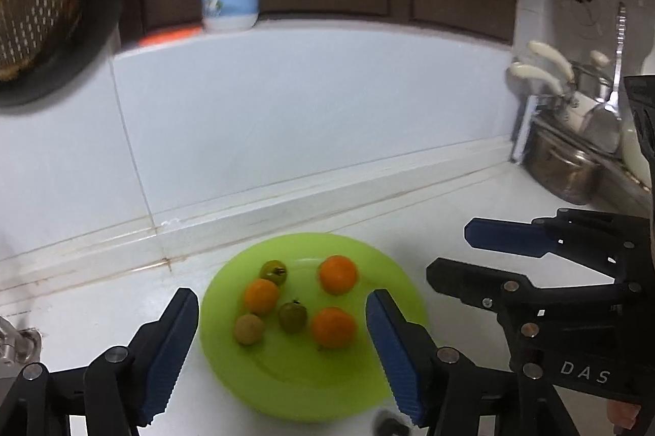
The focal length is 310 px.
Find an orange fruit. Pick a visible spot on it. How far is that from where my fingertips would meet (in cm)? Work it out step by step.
Where the fingertips would meet: at (281, 294), depth ~ 13.1 cm
Orange fruit: at (337, 271), depth ~ 30.2 cm
Forward = object depth - fingertip depth = 30.2 - 13.1 = 17.1 cm
Right of the fingertips ~ 5.5 cm
Down from the fingertips ~ 2.3 cm
Total distance = sqrt(forward**2 + right**2 + down**2) = sqrt(17.1**2 + 5.5**2 + 2.3**2) = 18.1 cm
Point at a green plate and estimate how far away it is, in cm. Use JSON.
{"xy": [284, 376], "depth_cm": 24.3}
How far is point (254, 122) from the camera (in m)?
0.328
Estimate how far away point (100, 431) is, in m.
0.046
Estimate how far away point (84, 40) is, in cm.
19.2
